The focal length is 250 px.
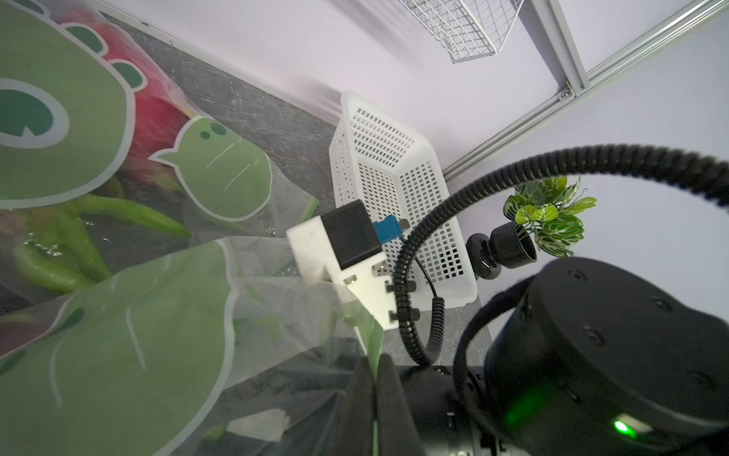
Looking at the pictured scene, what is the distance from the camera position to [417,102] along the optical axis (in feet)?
1.991

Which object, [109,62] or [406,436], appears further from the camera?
[109,62]

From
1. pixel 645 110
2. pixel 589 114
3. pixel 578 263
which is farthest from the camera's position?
pixel 589 114

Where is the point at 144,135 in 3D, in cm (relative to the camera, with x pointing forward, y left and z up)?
(21.6, 18.9, 7.0)

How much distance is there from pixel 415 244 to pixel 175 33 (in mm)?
508

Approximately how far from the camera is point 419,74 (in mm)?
540

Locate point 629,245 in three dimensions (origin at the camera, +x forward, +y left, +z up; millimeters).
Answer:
(537, -550, -41)

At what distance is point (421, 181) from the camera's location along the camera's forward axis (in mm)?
585

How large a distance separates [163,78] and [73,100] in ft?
0.248

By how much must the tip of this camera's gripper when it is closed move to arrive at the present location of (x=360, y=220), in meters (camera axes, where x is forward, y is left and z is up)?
(0.041, 0.004, 0.052)

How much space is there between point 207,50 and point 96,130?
0.311m

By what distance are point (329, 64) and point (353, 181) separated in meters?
0.262

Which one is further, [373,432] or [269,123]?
[269,123]

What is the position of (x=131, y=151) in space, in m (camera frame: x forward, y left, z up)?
(0.208, 0.192, 0.056)

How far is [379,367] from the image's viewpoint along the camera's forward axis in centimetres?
8.7

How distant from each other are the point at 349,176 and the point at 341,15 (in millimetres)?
250

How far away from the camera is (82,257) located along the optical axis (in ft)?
0.604

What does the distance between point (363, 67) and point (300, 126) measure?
0.167 m

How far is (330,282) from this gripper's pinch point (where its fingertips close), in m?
0.053

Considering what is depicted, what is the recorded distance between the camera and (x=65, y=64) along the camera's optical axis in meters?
0.189

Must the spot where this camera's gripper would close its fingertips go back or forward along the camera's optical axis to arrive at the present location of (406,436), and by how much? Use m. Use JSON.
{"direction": "back", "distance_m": 0.034}

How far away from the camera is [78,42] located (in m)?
0.199

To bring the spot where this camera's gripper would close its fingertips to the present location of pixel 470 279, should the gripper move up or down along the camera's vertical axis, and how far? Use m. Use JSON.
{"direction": "down", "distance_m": 0.045}

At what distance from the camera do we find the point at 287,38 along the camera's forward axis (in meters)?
0.431

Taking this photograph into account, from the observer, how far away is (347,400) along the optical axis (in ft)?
0.242

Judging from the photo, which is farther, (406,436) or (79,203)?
(79,203)

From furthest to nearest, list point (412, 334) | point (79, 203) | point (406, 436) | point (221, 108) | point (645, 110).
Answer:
point (645, 110)
point (221, 108)
point (79, 203)
point (412, 334)
point (406, 436)
